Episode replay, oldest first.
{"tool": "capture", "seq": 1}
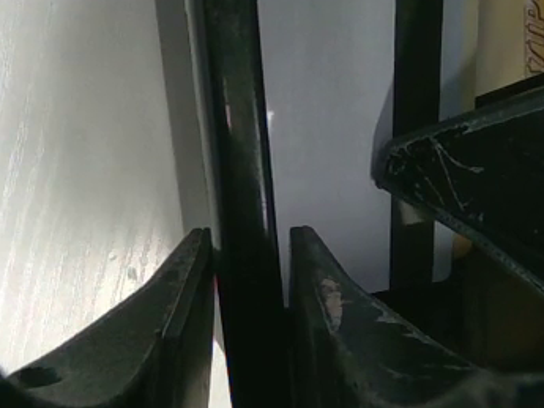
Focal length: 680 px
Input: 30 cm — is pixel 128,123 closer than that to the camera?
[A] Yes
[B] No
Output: A
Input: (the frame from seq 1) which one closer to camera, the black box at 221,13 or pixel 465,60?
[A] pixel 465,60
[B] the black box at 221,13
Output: B
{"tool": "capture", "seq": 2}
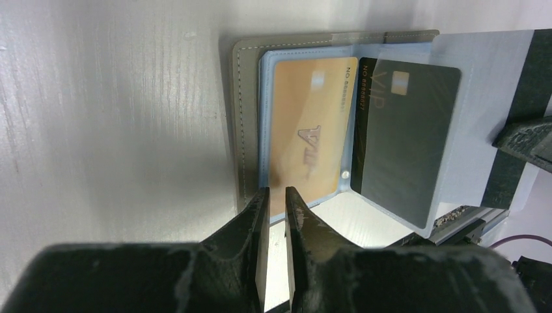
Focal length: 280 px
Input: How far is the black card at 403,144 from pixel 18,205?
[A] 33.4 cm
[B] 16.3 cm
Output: B
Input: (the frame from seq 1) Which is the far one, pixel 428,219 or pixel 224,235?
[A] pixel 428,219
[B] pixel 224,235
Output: A
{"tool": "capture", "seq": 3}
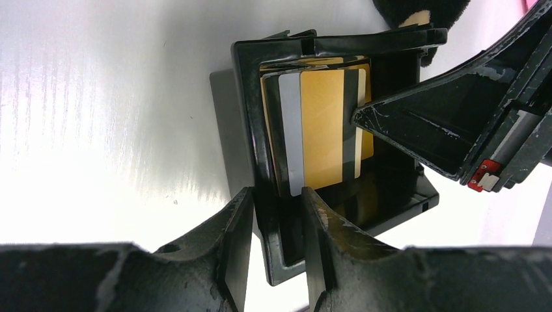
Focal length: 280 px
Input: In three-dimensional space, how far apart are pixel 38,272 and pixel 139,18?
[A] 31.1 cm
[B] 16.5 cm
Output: B
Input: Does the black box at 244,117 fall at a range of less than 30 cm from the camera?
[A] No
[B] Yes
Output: B
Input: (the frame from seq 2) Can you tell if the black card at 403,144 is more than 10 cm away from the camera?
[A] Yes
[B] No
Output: A
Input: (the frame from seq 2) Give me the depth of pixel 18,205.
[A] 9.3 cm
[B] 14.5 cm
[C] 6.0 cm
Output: A
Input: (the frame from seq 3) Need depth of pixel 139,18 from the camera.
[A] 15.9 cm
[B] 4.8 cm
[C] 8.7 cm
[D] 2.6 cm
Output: A
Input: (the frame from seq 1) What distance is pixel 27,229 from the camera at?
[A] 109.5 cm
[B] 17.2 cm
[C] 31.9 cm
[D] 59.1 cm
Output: B
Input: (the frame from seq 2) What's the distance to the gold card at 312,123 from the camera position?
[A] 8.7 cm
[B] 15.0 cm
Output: B
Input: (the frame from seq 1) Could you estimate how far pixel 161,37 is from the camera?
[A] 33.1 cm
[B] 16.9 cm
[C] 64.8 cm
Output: B
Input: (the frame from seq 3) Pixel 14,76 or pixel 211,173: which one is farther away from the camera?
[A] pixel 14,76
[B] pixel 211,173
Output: B
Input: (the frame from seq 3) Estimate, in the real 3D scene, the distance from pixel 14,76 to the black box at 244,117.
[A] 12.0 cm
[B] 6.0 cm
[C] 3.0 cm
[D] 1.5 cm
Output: A
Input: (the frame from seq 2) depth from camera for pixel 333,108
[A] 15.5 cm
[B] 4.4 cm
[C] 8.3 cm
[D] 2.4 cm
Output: A
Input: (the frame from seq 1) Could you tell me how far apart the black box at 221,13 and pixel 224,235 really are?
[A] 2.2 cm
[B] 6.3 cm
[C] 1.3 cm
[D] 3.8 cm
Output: D
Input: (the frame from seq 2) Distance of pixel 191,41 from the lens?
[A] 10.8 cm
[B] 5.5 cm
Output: A
